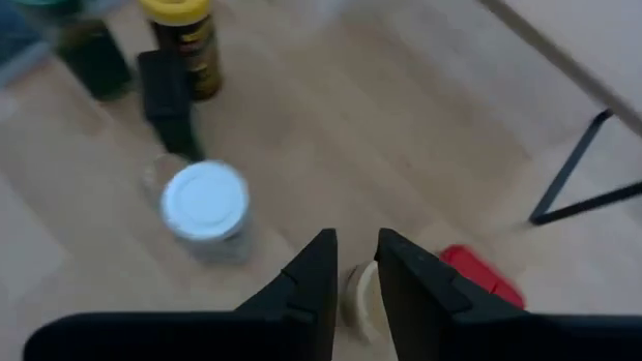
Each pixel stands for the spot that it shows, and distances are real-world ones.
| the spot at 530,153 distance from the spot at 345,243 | 9.8 inches |
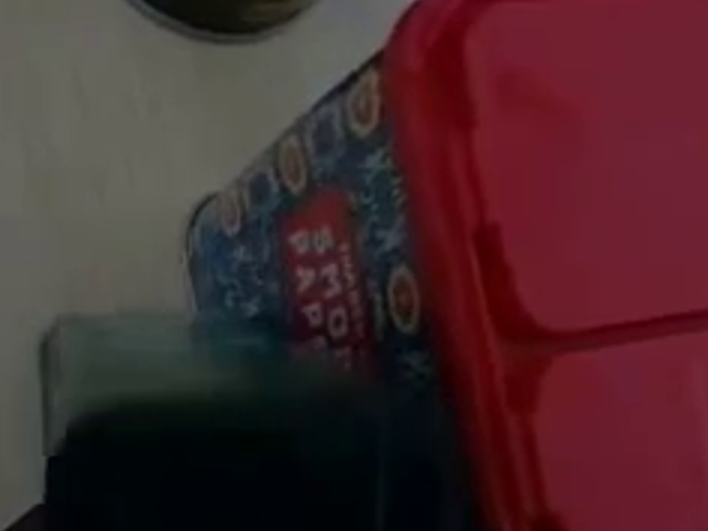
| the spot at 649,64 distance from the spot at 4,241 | 9.2 inches |
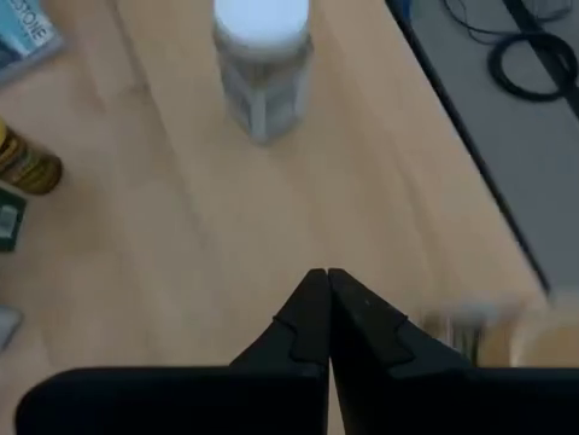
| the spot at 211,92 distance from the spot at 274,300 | 6.2 inches |
